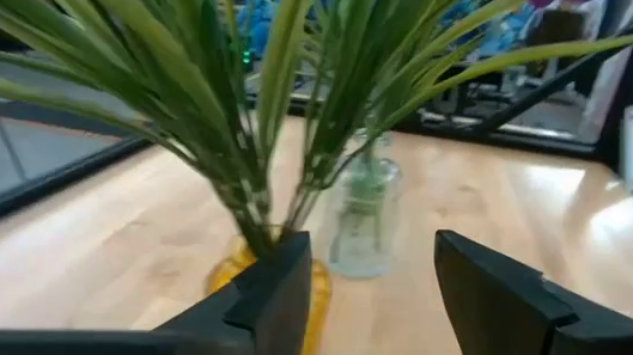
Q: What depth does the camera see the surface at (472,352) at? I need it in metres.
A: about 0.081m
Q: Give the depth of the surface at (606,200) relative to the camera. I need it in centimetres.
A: about 50.4cm
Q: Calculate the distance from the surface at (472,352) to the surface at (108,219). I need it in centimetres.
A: about 41.1cm
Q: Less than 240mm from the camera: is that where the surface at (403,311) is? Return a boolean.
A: false
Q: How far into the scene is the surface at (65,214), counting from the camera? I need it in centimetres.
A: about 41.0cm
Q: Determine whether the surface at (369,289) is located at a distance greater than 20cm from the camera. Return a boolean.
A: true
